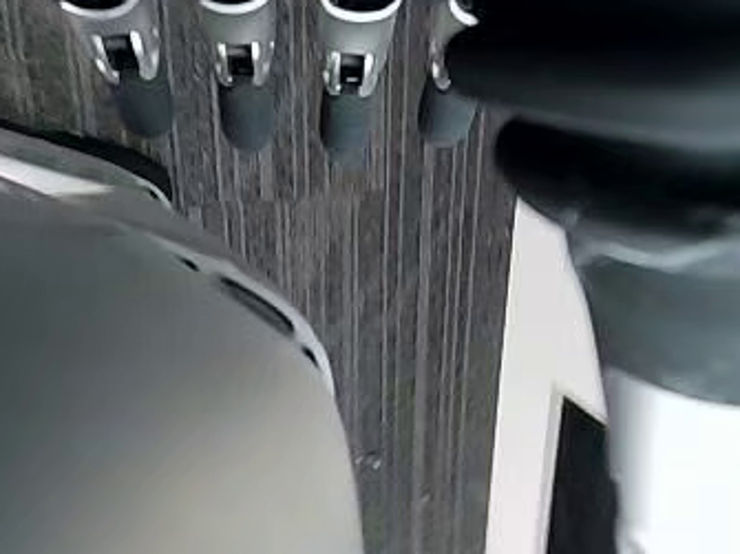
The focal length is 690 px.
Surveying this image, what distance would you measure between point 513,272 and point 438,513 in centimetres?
30.6

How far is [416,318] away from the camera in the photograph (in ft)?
2.37

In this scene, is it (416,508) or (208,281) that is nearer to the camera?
(208,281)

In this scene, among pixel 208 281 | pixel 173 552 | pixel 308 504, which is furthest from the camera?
pixel 208 281

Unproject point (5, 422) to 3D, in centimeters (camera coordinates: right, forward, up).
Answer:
(-4.0, 7.4, -1.6)

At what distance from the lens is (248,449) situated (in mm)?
91

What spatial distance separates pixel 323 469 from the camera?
4.21 inches

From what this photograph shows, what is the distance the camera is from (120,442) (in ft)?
0.26

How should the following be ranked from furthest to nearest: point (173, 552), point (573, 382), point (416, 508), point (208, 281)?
point (416, 508)
point (573, 382)
point (208, 281)
point (173, 552)

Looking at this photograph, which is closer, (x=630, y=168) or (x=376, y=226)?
(x=630, y=168)

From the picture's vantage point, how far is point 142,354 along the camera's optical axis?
3.59 inches

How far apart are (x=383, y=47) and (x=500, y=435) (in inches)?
27.26

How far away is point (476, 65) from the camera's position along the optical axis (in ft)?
0.20

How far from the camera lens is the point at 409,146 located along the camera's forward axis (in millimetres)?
661

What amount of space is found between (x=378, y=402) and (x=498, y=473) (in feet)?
0.58

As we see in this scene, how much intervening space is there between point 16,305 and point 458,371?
69.5 centimetres

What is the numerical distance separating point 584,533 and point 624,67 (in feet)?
2.21

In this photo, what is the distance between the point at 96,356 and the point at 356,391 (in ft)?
2.14

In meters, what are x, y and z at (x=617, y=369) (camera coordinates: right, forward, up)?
(0.022, 0.061, -0.008)

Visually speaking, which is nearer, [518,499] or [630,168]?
[630,168]

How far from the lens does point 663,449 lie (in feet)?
0.20

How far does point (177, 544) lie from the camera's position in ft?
0.25

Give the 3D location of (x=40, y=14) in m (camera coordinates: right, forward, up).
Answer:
(-0.258, 0.531, 0.206)
